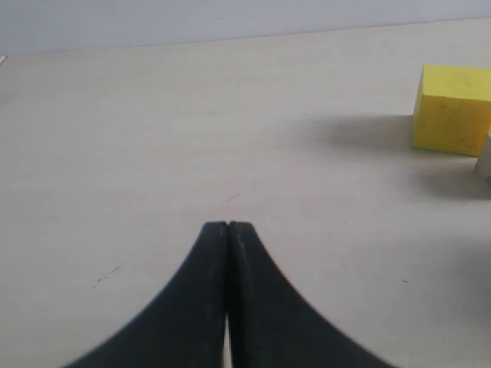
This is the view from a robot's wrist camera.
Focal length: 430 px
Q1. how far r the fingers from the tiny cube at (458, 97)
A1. 323 millimeters.

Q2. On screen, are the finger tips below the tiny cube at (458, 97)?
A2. Yes.

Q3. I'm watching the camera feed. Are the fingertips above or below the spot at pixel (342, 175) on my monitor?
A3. Below.

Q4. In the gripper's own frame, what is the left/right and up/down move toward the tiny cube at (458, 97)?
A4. 195 millimeters right and 24 millimeters down.

